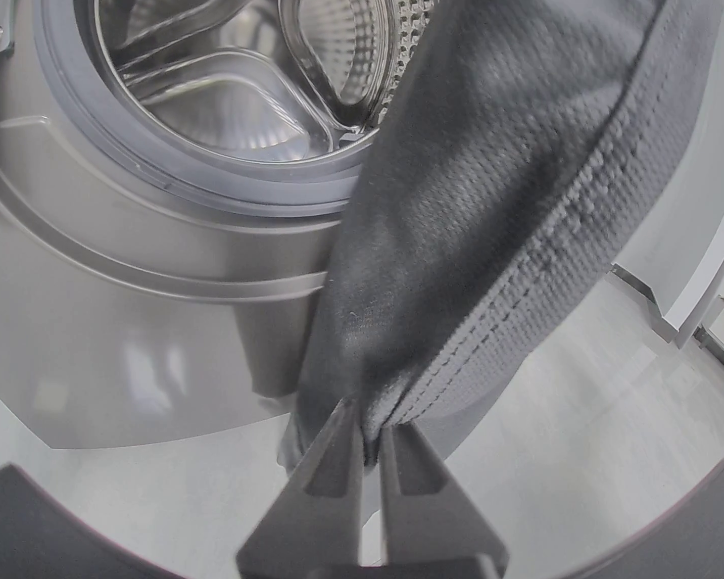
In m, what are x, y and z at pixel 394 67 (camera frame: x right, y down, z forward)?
(0.057, -0.391, 0.364)

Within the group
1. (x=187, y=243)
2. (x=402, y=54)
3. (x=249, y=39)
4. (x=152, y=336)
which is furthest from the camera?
(x=402, y=54)

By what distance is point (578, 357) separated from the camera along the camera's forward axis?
66.0cm

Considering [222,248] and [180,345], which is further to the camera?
[180,345]

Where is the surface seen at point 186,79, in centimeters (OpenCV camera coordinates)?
(-25.5, -29.1, 25.8)

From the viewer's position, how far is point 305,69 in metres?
0.327

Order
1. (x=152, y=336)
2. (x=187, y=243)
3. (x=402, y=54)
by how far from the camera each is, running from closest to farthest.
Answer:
(x=187, y=243) < (x=152, y=336) < (x=402, y=54)

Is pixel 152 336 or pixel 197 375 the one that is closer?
pixel 152 336

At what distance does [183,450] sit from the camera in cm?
26.7

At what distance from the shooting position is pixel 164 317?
0.532 ft

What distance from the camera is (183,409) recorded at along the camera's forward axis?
0.232 metres

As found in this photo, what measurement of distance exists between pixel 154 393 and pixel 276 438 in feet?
0.593

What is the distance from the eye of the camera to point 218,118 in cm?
31.4

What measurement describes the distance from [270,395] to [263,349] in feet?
0.296

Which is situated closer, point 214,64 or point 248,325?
point 248,325

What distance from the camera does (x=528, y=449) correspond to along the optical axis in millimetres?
392

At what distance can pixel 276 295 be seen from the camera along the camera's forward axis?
0.668ft

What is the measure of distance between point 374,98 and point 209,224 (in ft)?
1.427

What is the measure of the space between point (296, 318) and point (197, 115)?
33.8 cm

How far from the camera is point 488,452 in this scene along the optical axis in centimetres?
38.2

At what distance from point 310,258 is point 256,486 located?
29.0 centimetres

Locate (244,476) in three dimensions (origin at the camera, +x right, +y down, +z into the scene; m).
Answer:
(-0.143, 0.235, 0.276)

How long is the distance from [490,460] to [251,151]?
2.094 ft
